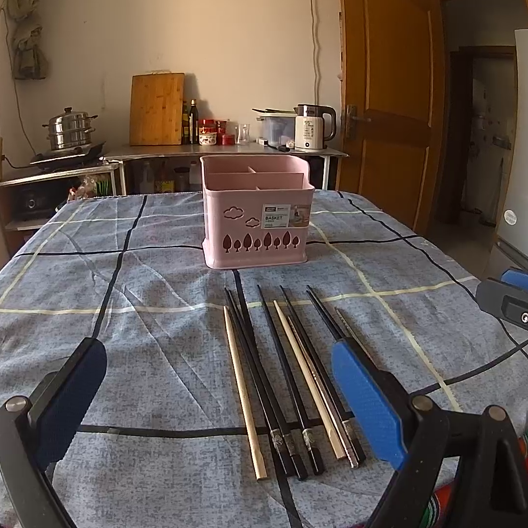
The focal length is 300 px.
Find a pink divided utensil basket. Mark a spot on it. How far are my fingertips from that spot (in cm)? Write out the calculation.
Where the fingertips would meet: at (219, 334), depth ~ 13.1 cm
Pink divided utensil basket: at (254, 212), depth ~ 38.7 cm
Forward = object depth - fingertip depth = 38.7 - 13.1 = 25.6 cm
Right of the fingertips ~ 4.5 cm
Down from the fingertips ~ -9.1 cm
Distance = sqrt(forward**2 + right**2 + down**2) = sqrt(25.6**2 + 4.5**2 + (-9.1)**2) = 27.5 cm
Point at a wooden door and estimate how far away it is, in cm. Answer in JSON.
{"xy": [386, 90], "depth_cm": 130.4}
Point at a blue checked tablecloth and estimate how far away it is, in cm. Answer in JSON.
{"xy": [151, 305], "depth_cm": 33.4}
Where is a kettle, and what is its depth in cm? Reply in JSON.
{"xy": [315, 129], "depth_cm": 130.6}
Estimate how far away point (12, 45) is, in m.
1.10
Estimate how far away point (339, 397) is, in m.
0.22
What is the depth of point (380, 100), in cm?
133.3
